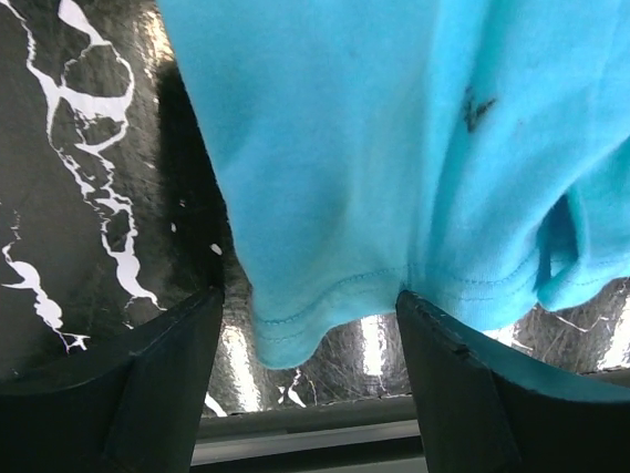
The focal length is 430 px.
Farther one, the long-folded turquoise t-shirt at pixel (400, 144) or the point at (288, 371)? point at (288, 371)
How far away does the point at (74, 391) sit from the point where this was shot, in millimetres? Roughly is fine. Just the number. 61
How far away from the viewer does the point at (231, 224) sit, in millimetres? Roughly is fine. Just the number. 120
how far away is the point at (405, 89) from the camera in this shot
In millimetres, please. Roughly is fine. Just the number. 111
Tell me how much more distant the point at (234, 464) is than the point at (128, 2). In millimetres, please. Roughly is fine. Just the number. 97
How far would I have to move to get from the point at (231, 224) to the long-folded turquoise t-shirt at pixel (400, 144) in a straight line, in millimetres? Roughly is fine. Just the number. 51
